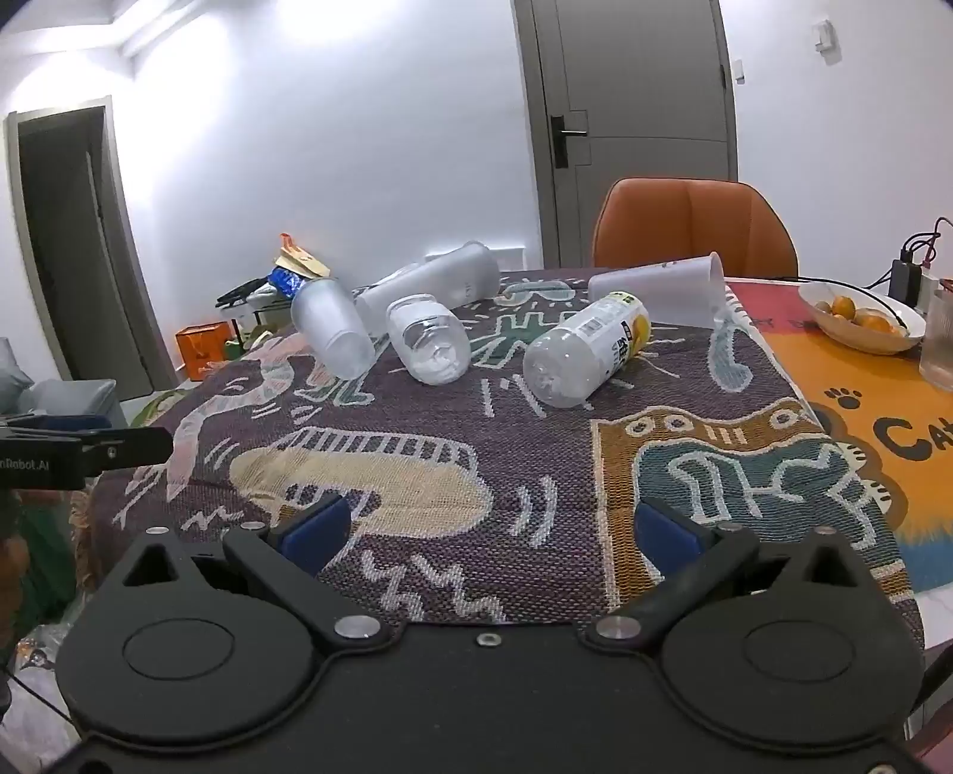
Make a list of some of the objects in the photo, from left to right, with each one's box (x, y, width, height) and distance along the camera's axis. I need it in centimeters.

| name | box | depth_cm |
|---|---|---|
| patterned woven tablecloth | [89, 271, 833, 367] | 27.5 |
| orange box | [176, 322, 56, 59] | 227.0 |
| clear plastic bottle | [291, 279, 85, 101] | 45.8 |
| clear plastic bottle | [355, 242, 145, 93] | 56.3 |
| clear plastic bottle | [387, 294, 84, 92] | 39.4 |
| clear plastic bottle | [524, 292, 127, 116] | 33.5 |
| gray door | [530, 0, 206, 266] | 143.1 |
| brown leather chair | [593, 178, 205, 100] | 86.0 |
| orange fruit | [831, 296, 25, 24] | 42.7 |

